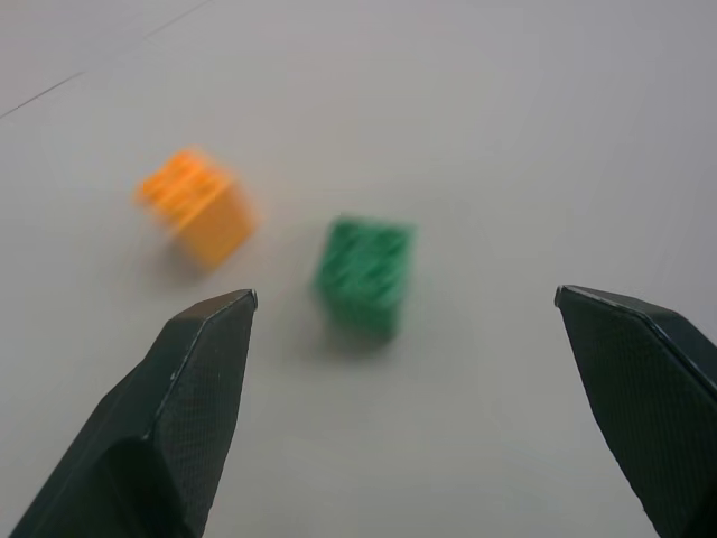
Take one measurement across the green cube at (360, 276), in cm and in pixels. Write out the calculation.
Real size ~ 3.3 cm
Edge pixels: (318, 267), (405, 286)
Size in the image = sqrt((405 - 318)**2 + (286 - 267)**2) = 89 px
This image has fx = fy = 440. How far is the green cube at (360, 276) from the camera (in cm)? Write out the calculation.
Distance from the camera = focal length * real size / size in the image = 440 * 3.3 / 89 = 16.3 cm
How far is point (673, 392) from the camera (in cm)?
6.4
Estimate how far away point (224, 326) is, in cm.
8.1
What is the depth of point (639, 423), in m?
0.07
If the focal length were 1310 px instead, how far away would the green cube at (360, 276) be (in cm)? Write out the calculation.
Distance from the camera = focal length * real size / size in the image = 1310 * 3.3 / 89 = 48.6 cm
